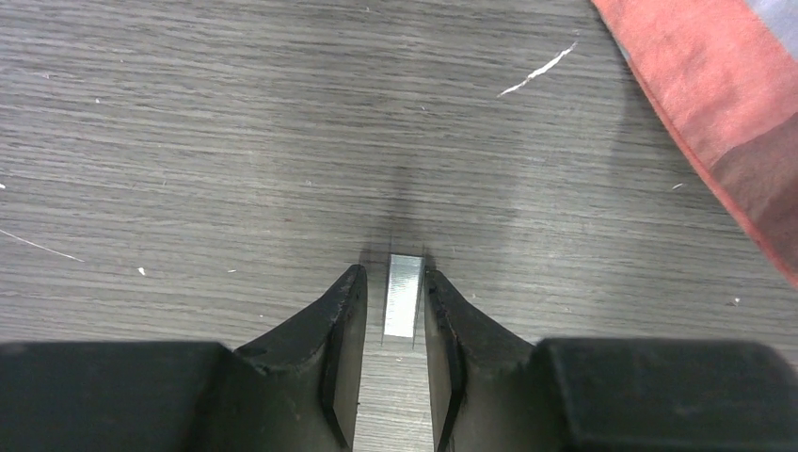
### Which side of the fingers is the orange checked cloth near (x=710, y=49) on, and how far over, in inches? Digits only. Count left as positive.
-3.2

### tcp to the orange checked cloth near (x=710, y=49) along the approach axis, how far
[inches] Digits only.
0.7

